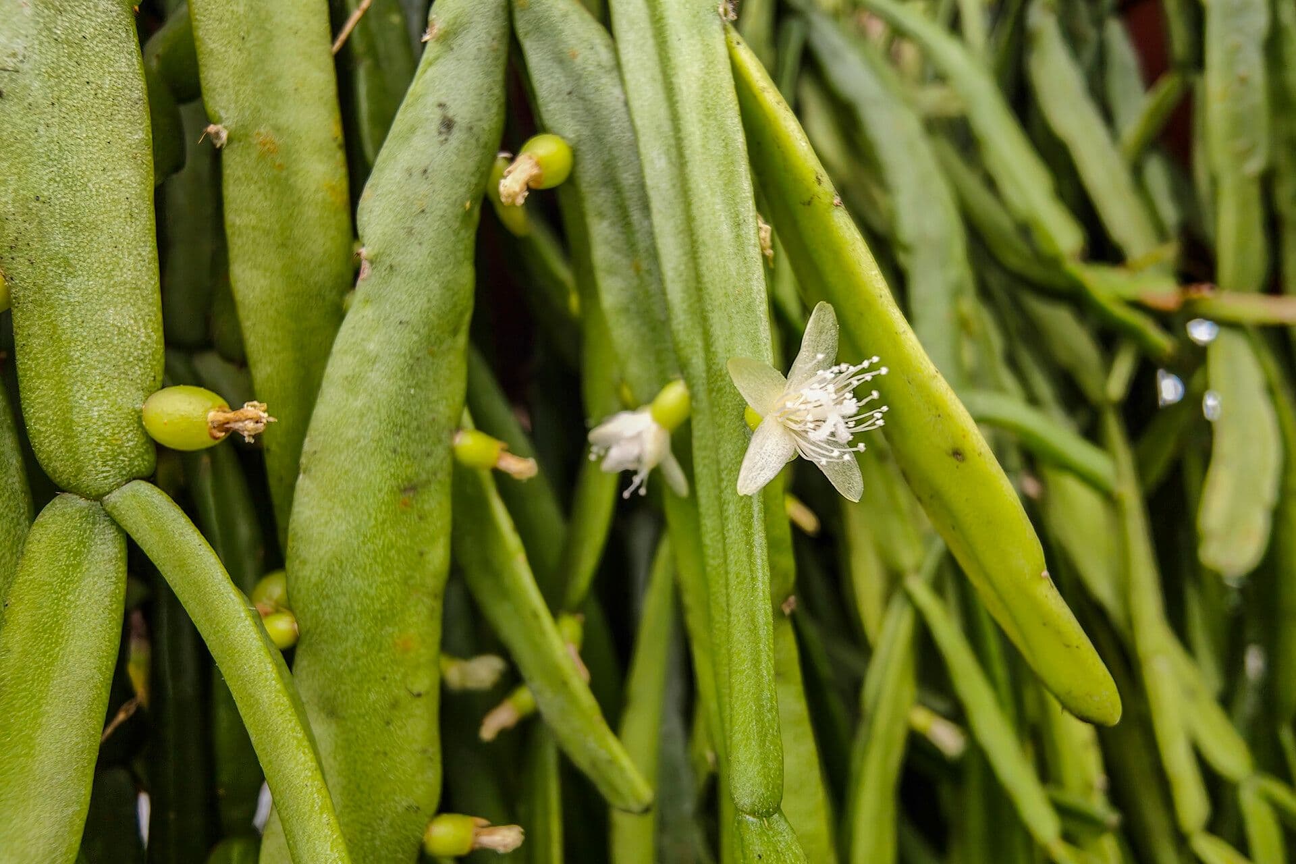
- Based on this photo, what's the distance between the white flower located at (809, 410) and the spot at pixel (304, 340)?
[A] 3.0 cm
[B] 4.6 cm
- B
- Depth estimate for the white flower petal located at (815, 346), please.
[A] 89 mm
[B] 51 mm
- A
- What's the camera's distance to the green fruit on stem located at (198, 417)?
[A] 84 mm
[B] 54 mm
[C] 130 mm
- A
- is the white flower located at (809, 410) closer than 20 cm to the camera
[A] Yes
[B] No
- A
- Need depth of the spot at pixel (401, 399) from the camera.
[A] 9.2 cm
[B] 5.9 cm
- A
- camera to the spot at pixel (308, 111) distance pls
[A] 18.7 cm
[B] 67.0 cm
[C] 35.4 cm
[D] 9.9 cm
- D
